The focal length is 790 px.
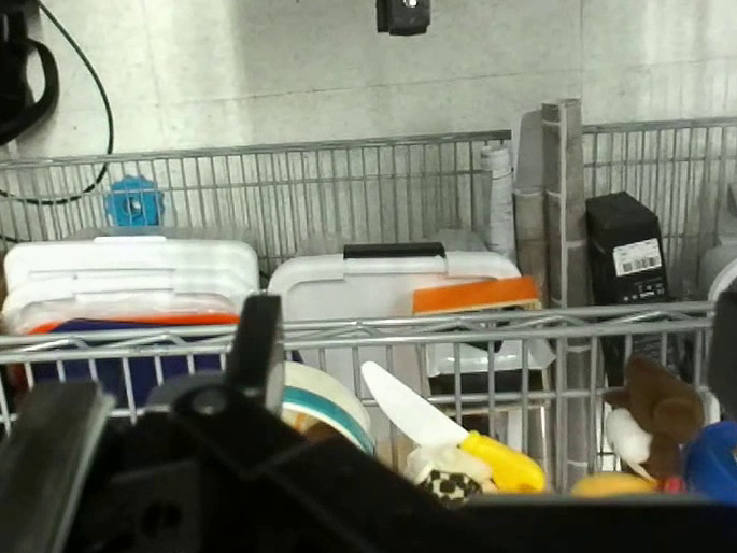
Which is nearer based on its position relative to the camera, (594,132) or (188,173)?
(594,132)

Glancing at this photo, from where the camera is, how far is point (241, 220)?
1089 mm

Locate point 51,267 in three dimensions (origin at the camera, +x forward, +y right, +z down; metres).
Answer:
(0.887, -0.358, -0.011)

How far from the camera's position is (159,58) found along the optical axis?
3.637ft

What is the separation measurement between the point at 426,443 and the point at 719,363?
0.322 metres

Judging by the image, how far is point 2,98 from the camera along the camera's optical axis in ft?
3.426

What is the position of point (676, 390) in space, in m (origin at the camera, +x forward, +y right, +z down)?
(0.444, 0.170, 0.063)

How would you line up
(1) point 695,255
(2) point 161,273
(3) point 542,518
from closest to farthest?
(3) point 542,518
(2) point 161,273
(1) point 695,255

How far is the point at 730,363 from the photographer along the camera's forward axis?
15.5 cm

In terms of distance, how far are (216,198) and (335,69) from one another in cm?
24.8

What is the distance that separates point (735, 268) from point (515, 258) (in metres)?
0.255

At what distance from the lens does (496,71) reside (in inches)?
43.37

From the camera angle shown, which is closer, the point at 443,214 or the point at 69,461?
the point at 69,461

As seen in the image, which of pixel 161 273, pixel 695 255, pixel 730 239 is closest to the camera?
pixel 161 273

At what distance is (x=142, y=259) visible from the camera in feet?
2.912

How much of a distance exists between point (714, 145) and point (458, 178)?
33.5 cm

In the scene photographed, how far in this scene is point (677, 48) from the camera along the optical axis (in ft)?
3.570

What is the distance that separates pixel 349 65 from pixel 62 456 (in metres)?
1.054

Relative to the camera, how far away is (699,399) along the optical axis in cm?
44.5

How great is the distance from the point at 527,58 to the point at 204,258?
54.0 centimetres

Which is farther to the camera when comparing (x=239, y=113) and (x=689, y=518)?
(x=239, y=113)

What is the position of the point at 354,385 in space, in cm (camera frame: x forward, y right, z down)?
(47.1, -0.8, 6.4)

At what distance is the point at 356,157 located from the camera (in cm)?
104.4
